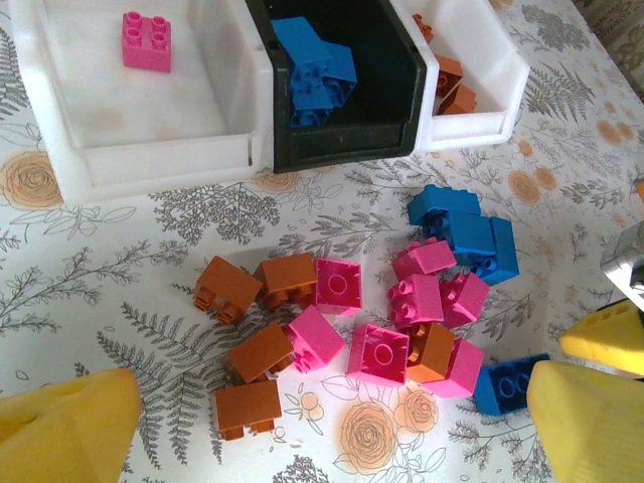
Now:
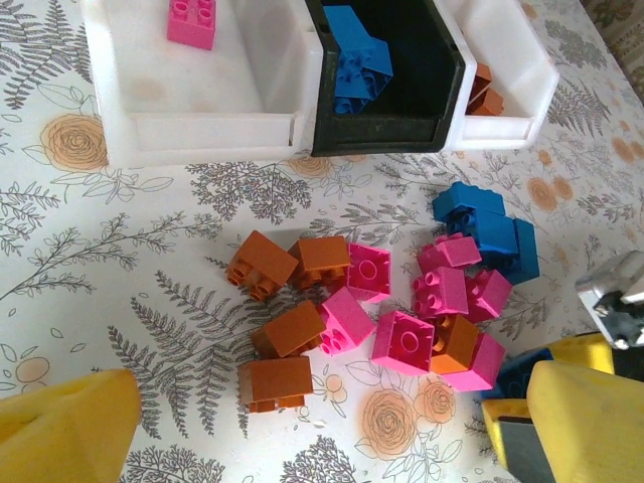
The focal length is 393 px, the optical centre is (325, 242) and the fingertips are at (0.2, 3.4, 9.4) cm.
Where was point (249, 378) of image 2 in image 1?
[216, 406]
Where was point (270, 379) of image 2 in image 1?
[238, 405]
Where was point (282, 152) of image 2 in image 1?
[243, 172]
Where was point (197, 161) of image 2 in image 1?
[155, 190]
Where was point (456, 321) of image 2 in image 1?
[431, 329]
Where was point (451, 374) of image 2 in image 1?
[428, 384]
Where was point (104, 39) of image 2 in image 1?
[40, 81]
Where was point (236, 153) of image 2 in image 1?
[196, 178]
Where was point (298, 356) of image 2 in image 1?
[265, 380]
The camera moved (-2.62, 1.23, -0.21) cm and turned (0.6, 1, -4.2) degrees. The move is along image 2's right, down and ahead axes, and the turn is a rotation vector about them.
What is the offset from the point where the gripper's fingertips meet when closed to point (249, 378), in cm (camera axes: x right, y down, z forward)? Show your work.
In image 1: (216, 406)
Lens distortion: small
With the camera's turn undone = (216, 406) rotated by (-0.6, -1, 4.2) degrees = (196, 403)
Disparity in x = 196 − 249 = -53 px
Pixels from centre = 196 − 325 = -129 px
Depth = (focal length × move right − pixels from centre × move ahead) ÷ disparity = (393 × (-2.62) − (-129) × (-0.21)) ÷ (-53) = (-1029.66 − 27.09) ÷ (-53) = -1056.75 ÷ (-53) = 19.9 cm
Right of the camera = (x − centre x) × depth ÷ focal length = (249 − 325) × 19.9 ÷ 393 = -3.8 cm
Down from the camera = (y − centre y) × depth ÷ focal length = (378 − 242) × 19.9 ÷ 393 = 6.9 cm
From the fingertips = (right, down, depth) − fingertips = (-3.8, 6.9, 19.9) − (0.2, 3.4, 9.4) = (-4.0, 3.5, 10.5) cm
Between the fingers? no
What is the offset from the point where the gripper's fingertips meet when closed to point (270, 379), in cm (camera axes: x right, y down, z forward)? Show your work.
In image 1: (238, 405)
Lens distortion: small
With the camera's turn undone = (238, 405) rotated by (-0.6, -1, 4.2) degrees = (218, 403)
Disparity in x = 218 − 270 = -52 px
Pixels from centre = 218 − 325 = -107 px
Depth = (focal length × move right − pixels from centre × move ahead) ÷ disparity = (393 × (-2.62) − (-107) × (-0.21)) ÷ (-52) = (-1029.66 − 22.47) ÷ (-52) = -1052.13 ÷ (-52) = 20.2 cm
Right of the camera = (x − centre x) × depth ÷ focal length = (270 − 325) × 20.2 ÷ 393 = -2.8 cm
Down from the camera = (y − centre y) × depth ÷ focal length = (379 − 242) × 20.2 ÷ 393 = 7.0 cm
From the fingertips = (right, down, depth) − fingertips = (-2.8, 7.0, 20.2) − (0.2, 3.4, 9.4) = (-3.0, 3.6, 10.8) cm
Between the fingers? no
